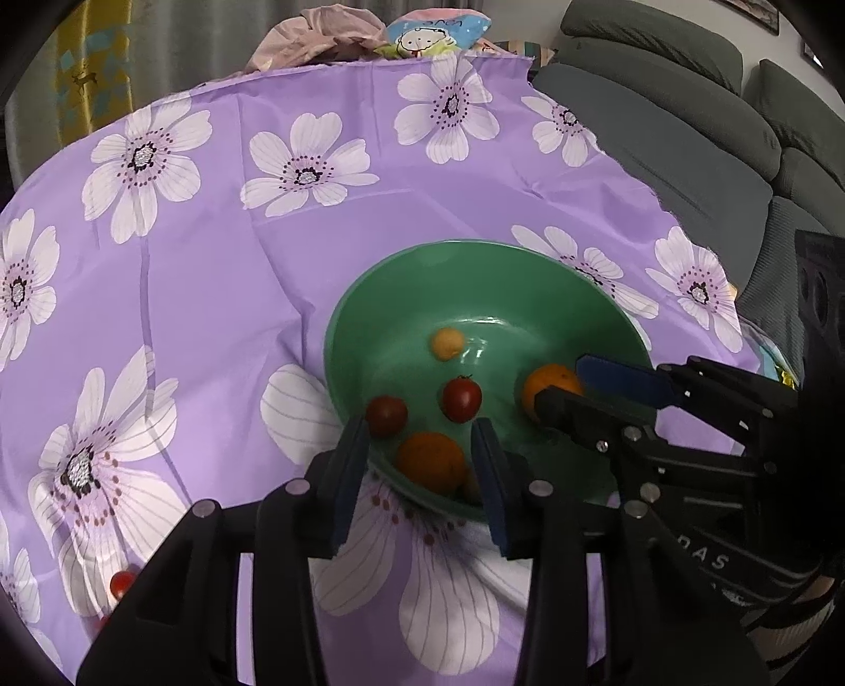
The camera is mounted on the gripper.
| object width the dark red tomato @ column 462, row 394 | 1.1 inches. |
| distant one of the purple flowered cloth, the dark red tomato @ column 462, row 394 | The purple flowered cloth. |
